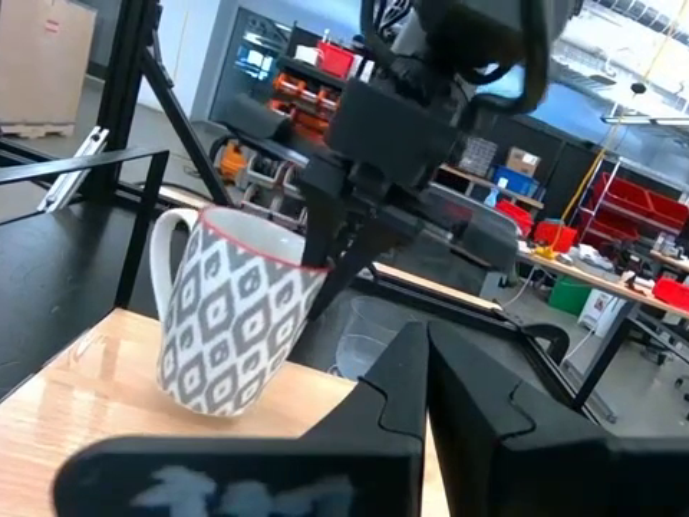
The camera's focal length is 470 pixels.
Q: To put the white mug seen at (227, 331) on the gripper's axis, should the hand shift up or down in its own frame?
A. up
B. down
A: B
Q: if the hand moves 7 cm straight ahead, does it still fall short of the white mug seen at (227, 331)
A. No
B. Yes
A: B
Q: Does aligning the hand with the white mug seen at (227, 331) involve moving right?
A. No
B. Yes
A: A
